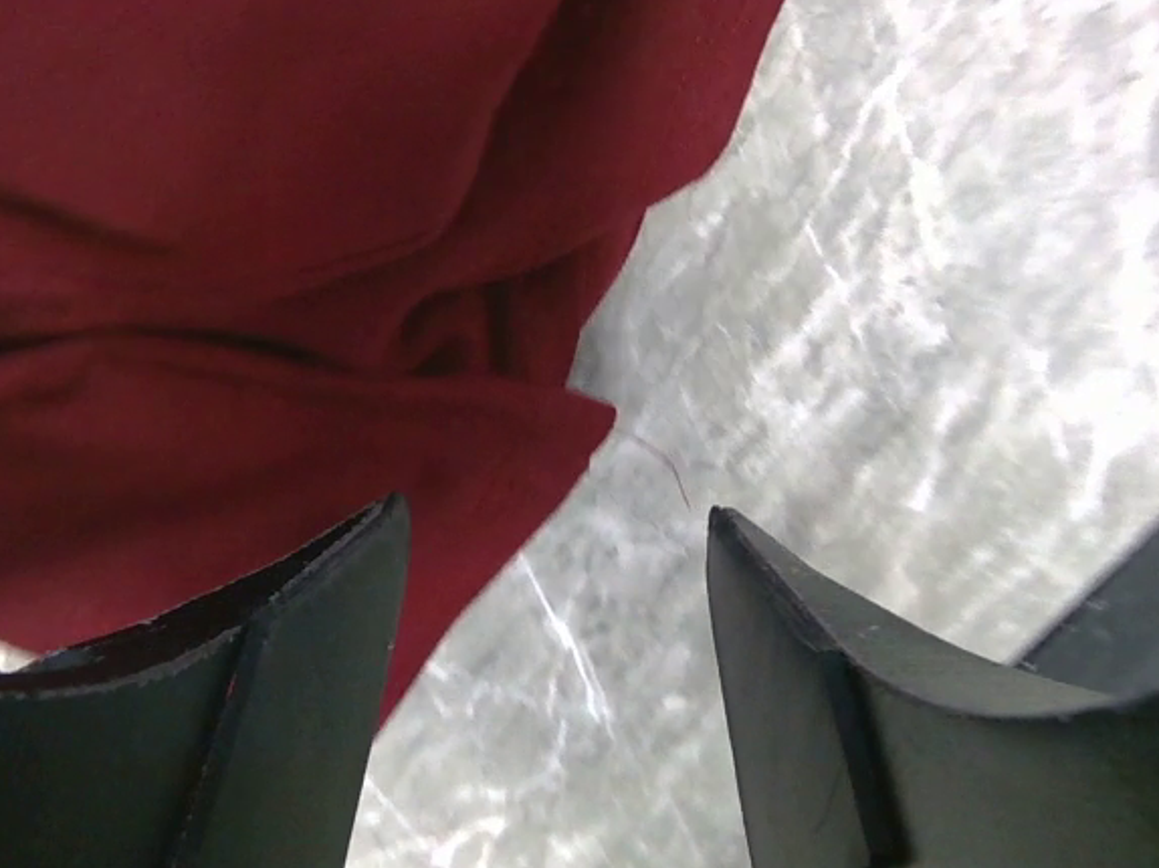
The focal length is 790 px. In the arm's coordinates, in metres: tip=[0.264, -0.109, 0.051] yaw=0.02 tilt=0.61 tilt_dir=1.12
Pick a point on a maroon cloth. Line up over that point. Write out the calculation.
Maroon cloth: at (295, 202)
Going straight down, the gripper lands at: (521, 466)
Error right in the picture ≈ -0.041 m
Error up in the picture ≈ 0.058 m
Picture right, in the arm's axes = (cos(yaw), sin(yaw)) = (cos(0.02), sin(0.02)) = (1.000, 0.020)
Picture up, in the arm's axes = (-sin(yaw), cos(yaw)) = (-0.020, 1.000)
Move = error right × picture right + error up × picture up = -0.041 × (1.000, 0.020) + 0.058 × (-0.020, 1.000) = (-0.042, 0.057) m
Goal = tip + move = (0.264, -0.109) + (-0.042, 0.057) = (0.222, -0.052) m
Length of the move = √((-0.042)² + 0.057²) = 0.071 m
Lined up to begin with (within 0.02 m)? 0.071 ≥ 0.02, so no
